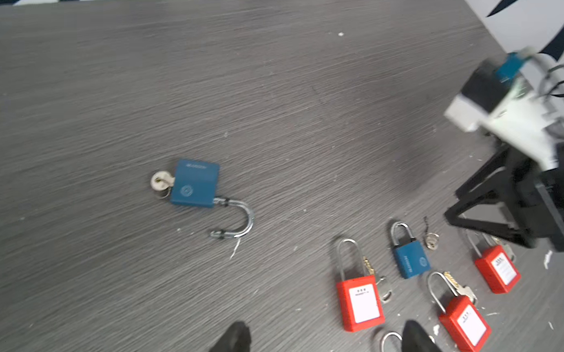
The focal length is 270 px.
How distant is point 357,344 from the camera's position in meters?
0.269

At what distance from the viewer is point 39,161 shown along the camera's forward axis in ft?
0.957

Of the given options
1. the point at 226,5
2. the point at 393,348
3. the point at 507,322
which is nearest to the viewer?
the point at 393,348

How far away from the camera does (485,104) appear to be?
0.202 meters

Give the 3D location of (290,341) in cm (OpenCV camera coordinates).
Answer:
(1.0, 15.0, 26.2)

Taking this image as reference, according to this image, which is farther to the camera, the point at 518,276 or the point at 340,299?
the point at 518,276

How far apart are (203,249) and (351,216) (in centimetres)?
16.9

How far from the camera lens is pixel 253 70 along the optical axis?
386 mm

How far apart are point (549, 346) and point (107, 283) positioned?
50.9 centimetres

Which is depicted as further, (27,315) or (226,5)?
(226,5)

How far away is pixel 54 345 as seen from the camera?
0.238m

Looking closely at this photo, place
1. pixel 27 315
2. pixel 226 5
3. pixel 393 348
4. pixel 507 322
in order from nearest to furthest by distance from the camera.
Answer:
pixel 27 315 < pixel 393 348 < pixel 507 322 < pixel 226 5

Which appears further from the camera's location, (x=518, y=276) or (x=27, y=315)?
(x=518, y=276)

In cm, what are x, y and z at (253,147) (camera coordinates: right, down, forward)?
(-3.1, -3.2, 33.9)

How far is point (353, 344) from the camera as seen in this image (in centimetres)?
26.9

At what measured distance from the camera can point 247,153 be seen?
334 mm

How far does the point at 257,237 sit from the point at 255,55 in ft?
0.795

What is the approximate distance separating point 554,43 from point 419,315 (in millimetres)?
639

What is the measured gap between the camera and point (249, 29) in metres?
0.416

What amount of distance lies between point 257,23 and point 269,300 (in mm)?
363

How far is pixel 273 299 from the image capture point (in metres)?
0.275

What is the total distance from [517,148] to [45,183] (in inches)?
16.93

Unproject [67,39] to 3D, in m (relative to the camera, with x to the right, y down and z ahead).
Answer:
(-0.237, -0.143, 0.351)
